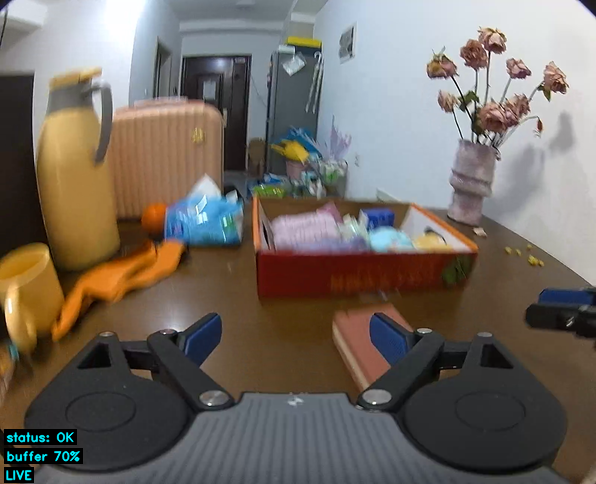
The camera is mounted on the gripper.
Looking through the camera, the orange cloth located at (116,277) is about three hundred twenty-two millimetres away.
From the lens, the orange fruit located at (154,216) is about four hundred fifty-two millimetres away.
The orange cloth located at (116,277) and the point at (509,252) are seven hundred eighty-nine millimetres apart.
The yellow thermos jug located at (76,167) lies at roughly two hundred ninety-six millimetres from the camera.
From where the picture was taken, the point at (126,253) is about three hundred ninety-nine millimetres away.
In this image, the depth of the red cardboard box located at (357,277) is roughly three hundred thirty-two millimetres.
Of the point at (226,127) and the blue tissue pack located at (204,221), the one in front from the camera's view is the blue tissue pack located at (204,221).
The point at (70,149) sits two hundred eighty millimetres from the camera.
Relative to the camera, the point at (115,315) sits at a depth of two hundred seventy-one millimetres.
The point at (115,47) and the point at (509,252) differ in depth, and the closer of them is the point at (509,252).
